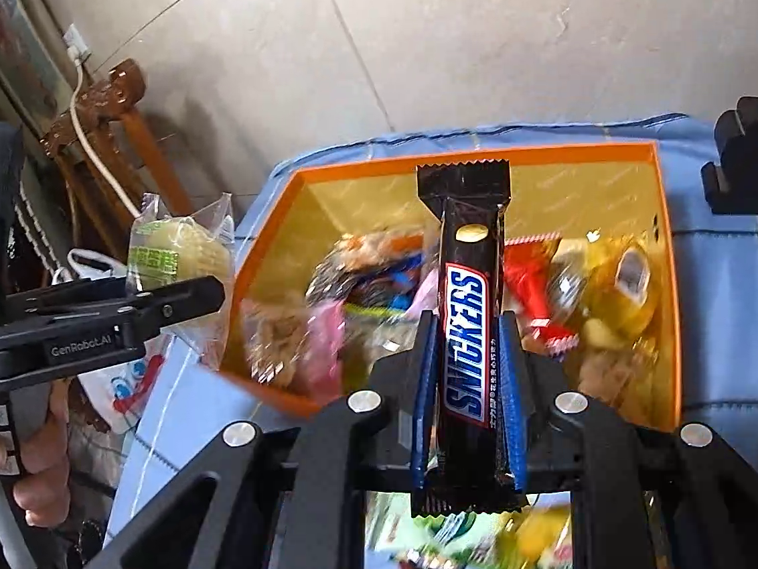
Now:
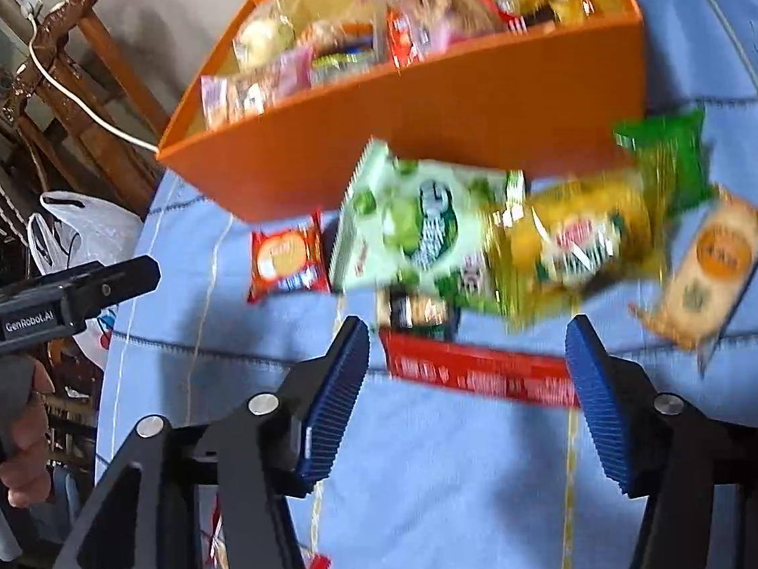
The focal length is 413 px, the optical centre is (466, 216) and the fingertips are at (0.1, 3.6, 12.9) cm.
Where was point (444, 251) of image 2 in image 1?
[462, 532]
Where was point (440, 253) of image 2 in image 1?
[458, 533]
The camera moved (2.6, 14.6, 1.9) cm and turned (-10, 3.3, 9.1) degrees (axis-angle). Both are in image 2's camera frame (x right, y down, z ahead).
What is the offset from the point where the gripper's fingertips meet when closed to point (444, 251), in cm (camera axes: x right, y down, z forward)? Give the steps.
Same point in image 1: (462, 532)
Lens distortion: too large to triangulate
Estimated depth ~ 22.6 cm
Right of the camera = (x - centre x) * depth / focal length = (444 - 466) * 22.6 / 413 = -1.2 cm
Down from the camera = (y - centre y) * depth / focal length = (251 - 216) * 22.6 / 413 = 1.9 cm
From the fingertips = (right, down, depth) - fingertips = (-1.2, 1.9, 22.6) - (0.1, 3.6, 12.9) = (-1.3, -1.7, 9.7) cm
Would closing now pinch that exact spot? no
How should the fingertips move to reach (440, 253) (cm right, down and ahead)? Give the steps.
Same point in image 1: (458, 533)
Lens distortion: too large to triangulate
Estimated depth ~ 22.5 cm
Right of the camera = (x - centre x) * depth / focal length = (440 - 466) * 22.5 / 413 = -1.4 cm
Down from the camera = (y - centre y) * depth / focal length = (253 - 216) * 22.5 / 413 = 2.0 cm
From the fingertips = (right, down, depth) - fingertips = (-1.4, 2.0, 22.5) - (0.1, 3.6, 12.9) = (-1.5, -1.6, 9.6) cm
Would closing now pinch that exact spot? no
